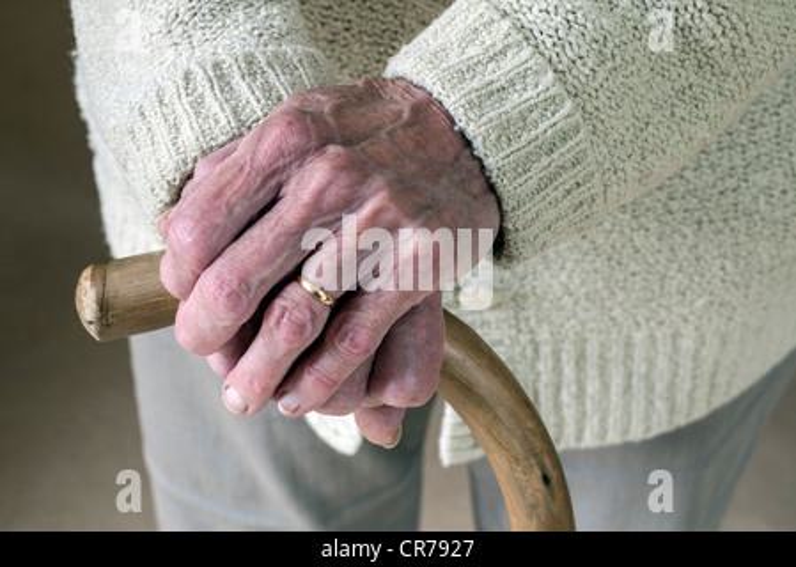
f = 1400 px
Check whether the distance from the camera to the wooden walking stick exceeds 100 cm. True or false?
Answer:
False
Check whether the distance from the camera to the grey trousers exceeds 40 cm. True or false?
Answer:
True
Check whether the distance from the camera to pixel x=117, y=103 exceeds 80 cm. True or false?
Answer:
False
Check whether the distance from the camera to pixel x=240, y=206 exceeds 100 cm. True or false?
Answer:
False
Check whether the distance from the camera to pixel x=192, y=231 exceeds 30 cm. True or false?
Answer:
True
Check whether the distance from the camera to pixel x=763, y=197 exceeds 50 cm. True or false?
Answer:
True
